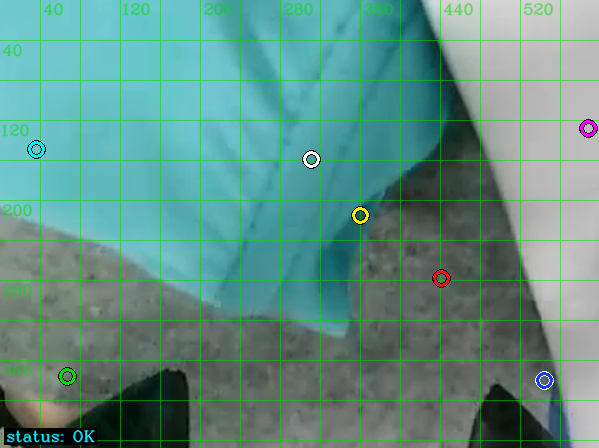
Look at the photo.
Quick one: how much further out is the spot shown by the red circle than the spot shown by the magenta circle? Depth difference is 6.4 centimeters.
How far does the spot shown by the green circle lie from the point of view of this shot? 20.2 centimeters, roughly.
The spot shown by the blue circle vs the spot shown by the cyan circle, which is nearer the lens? The spot shown by the cyan circle is in front.
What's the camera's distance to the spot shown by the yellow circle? Close to 13.6 centimeters.
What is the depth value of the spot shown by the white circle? About 12.2 centimeters.
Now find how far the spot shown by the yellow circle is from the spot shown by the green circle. roughly 11.1 centimeters
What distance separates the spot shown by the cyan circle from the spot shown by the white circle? I'd say 6.1 centimeters.
